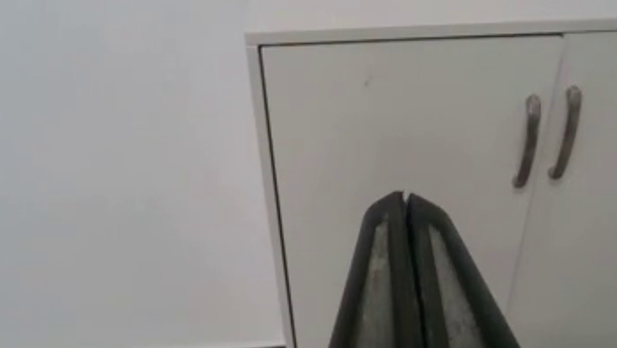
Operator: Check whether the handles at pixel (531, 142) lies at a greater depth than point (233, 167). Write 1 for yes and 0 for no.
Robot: 0
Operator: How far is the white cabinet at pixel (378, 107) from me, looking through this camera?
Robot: 46.4 cm
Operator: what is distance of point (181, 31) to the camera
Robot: 71.5 cm
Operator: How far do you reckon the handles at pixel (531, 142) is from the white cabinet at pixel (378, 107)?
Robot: 12.9 cm
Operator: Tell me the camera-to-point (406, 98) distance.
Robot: 46.1 cm
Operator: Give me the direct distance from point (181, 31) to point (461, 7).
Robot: 37.2 cm
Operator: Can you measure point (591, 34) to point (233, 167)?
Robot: 49.6 cm
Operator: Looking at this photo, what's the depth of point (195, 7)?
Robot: 70.3 cm
